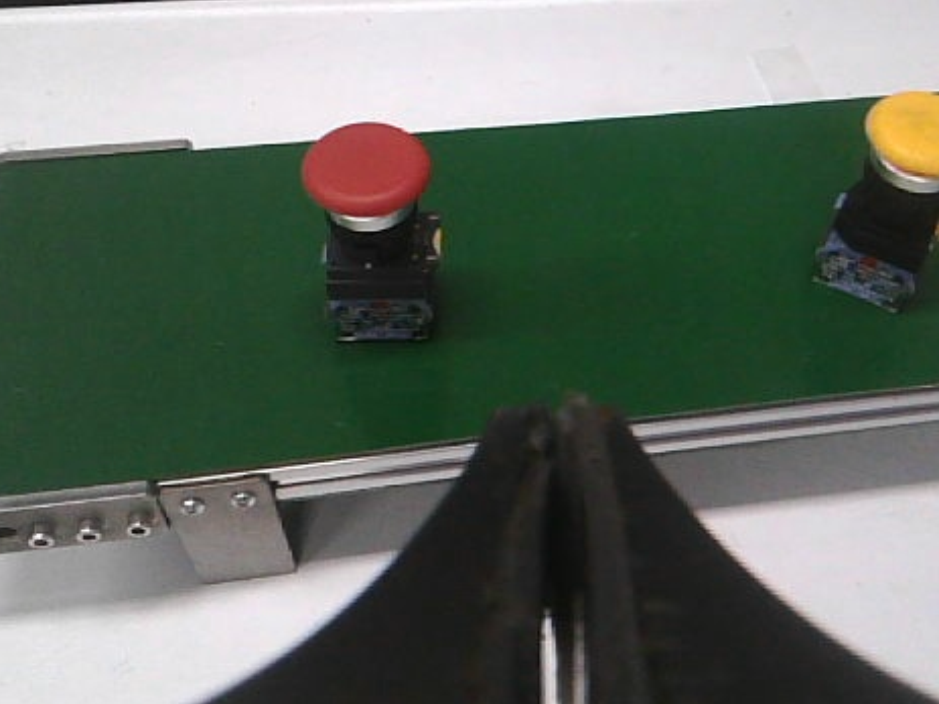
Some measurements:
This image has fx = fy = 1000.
Hit the yellow button at <923, 132> sideways toward the farthest side edge of the frame. Which way is that, right or left?
[A] right [B] left
[B]
If you nudge a selection box from the red button at <370, 169> to the yellow button at <923, 132> on this image using arrow keys, do you press right or left?
[A] left [B] right
[B]
